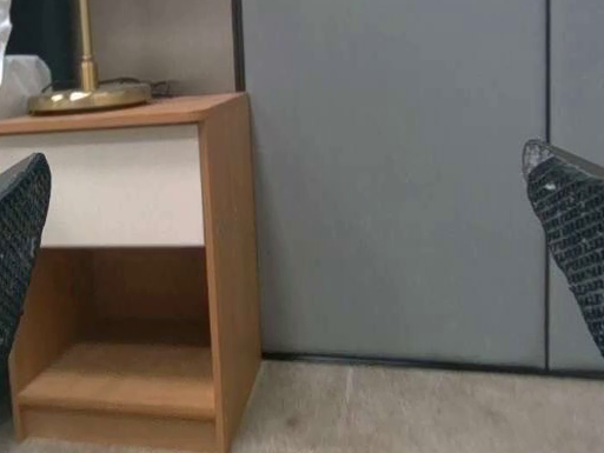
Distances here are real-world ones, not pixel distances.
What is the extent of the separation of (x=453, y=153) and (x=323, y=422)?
433 mm

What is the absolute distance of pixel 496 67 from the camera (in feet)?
3.40

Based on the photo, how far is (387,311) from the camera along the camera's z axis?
1178mm

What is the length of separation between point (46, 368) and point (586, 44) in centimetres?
105.7

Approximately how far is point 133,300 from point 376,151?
57.5 centimetres

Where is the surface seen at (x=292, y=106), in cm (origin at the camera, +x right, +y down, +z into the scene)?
(-2.1, -17.7, 112.5)

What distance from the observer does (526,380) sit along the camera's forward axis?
1136 mm

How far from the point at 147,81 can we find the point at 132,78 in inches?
1.35

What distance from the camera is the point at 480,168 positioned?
107.8 centimetres

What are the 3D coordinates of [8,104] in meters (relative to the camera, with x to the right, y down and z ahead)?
(-0.512, -0.158, 0.941)

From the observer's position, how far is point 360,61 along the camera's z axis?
3.543 ft

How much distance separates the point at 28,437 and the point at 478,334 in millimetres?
843

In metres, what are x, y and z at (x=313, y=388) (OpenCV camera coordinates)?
(0.018, 0.231, 1.133)

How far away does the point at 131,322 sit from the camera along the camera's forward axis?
1241 millimetres

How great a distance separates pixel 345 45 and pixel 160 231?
1.445ft

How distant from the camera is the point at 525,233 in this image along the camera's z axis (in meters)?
1.09

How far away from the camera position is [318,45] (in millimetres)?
1090

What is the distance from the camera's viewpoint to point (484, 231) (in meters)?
1.10
